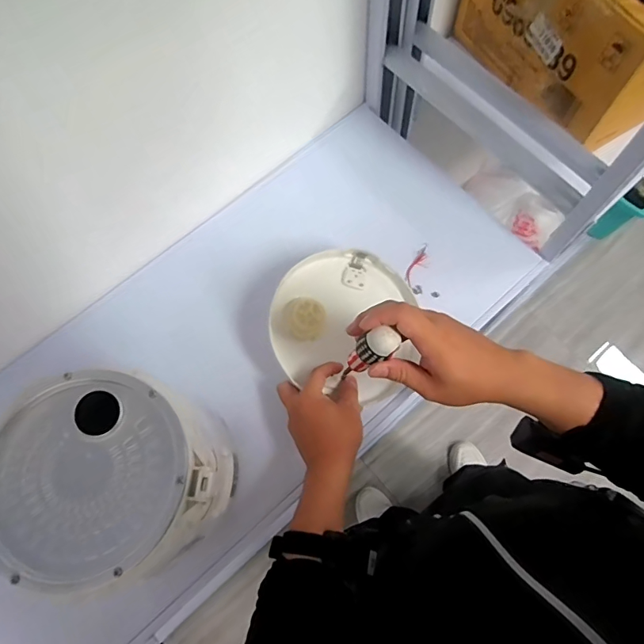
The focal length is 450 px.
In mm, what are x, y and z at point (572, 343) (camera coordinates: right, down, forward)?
(1172, 101, 2019)

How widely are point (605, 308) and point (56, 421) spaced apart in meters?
2.125

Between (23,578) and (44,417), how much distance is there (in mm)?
136

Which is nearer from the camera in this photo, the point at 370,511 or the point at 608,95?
the point at 608,95

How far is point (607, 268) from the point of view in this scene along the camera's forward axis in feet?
6.060

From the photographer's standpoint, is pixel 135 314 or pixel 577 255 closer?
pixel 135 314

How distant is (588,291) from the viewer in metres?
1.910

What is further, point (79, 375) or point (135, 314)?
point (135, 314)

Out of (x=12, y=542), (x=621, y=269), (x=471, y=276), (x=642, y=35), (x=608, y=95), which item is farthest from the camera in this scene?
(x=621, y=269)

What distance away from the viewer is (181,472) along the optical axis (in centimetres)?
40.2

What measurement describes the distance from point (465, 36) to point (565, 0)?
212mm

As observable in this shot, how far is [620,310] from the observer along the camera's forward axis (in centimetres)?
190.1

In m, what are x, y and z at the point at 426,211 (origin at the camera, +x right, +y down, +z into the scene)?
(0.187, -0.195, 0.789)

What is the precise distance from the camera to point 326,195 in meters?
0.823

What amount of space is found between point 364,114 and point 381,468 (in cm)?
119.4

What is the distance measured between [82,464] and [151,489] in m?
0.071

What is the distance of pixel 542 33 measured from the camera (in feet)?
2.130

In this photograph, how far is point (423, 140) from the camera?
4.839ft

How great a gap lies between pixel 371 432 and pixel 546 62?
1.220 metres

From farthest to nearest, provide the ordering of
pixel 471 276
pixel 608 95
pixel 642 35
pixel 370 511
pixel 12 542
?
pixel 370 511 → pixel 471 276 → pixel 608 95 → pixel 642 35 → pixel 12 542

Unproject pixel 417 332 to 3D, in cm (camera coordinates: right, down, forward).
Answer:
(8.3, 0.9, 37.8)

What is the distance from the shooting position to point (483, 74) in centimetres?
69.4

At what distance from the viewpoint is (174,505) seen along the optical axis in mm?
397
